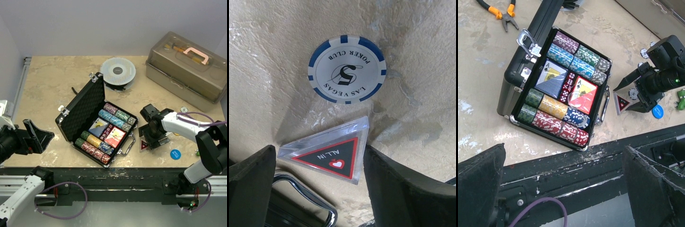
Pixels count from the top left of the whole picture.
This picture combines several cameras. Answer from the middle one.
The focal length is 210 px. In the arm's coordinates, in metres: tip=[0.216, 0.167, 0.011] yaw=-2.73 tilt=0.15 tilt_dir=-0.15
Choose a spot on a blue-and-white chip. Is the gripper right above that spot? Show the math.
Blue-and-white chip: at (347, 69)
Going straight down, the gripper lands at: (319, 150)
Offset right in the picture ≈ 0.014 m
Offset up in the picture ≈ 0.066 m
Picture right, in the arm's axes = (cos(yaw), sin(yaw)) = (cos(-2.73), sin(-2.73)) = (-0.916, -0.400)
Picture up, in the arm's axes = (-sin(yaw), cos(yaw)) = (0.400, -0.916)
Move = offset right × picture right + offset up × picture up = 0.014 × (-0.916, -0.400) + 0.066 × (0.400, -0.916) = (0.014, -0.066) m
Goal = tip + move = (0.216, 0.167) + (0.014, -0.066) = (0.230, 0.101) m
Distance to move = √(0.014² + (-0.066)²) = 0.067 m
Lined up (within 0.02 m)? 0.067 ≥ 0.02, so no
